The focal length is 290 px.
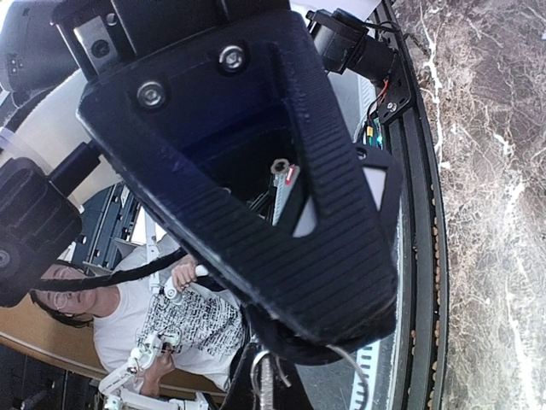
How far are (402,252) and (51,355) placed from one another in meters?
2.55

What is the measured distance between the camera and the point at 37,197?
0.08 m

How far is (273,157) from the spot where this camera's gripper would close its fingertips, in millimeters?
67

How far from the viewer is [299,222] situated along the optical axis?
4.5 centimetres

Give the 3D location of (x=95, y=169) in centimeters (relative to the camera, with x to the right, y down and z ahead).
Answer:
(-6.7, -1.4, 10.2)

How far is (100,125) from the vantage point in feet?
0.19

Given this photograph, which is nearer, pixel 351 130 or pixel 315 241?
pixel 315 241

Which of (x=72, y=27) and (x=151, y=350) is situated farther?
(x=151, y=350)

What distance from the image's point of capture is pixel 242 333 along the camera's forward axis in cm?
89.6

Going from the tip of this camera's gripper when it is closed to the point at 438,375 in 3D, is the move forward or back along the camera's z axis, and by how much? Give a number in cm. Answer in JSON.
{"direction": "forward", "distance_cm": 10.1}

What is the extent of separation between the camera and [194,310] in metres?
0.92

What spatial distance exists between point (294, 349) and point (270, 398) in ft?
0.11

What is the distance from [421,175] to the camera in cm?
29.2

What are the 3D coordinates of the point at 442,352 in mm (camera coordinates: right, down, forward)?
(155, 128, 201)

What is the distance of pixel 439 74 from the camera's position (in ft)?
0.95

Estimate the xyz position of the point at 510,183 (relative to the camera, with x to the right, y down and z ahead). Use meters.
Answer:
(0.203, -0.019, 0.182)

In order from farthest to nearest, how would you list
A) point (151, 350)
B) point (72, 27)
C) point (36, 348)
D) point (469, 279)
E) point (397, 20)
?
point (36, 348) → point (151, 350) → point (397, 20) → point (469, 279) → point (72, 27)

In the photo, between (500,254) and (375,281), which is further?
(500,254)

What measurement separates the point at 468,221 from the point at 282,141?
226 millimetres

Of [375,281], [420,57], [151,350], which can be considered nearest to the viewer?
[375,281]

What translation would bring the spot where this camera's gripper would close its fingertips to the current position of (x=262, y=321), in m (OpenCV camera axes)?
(-0.001, -0.034, -0.050)

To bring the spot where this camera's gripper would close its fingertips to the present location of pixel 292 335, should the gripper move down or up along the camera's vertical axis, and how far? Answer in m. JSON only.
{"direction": "up", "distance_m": 0.032}

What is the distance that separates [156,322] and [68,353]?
65.55 inches

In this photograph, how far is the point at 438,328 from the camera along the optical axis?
0.723 feet

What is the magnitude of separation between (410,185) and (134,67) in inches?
12.46

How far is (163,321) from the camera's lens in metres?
0.87

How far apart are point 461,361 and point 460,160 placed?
18.7 cm
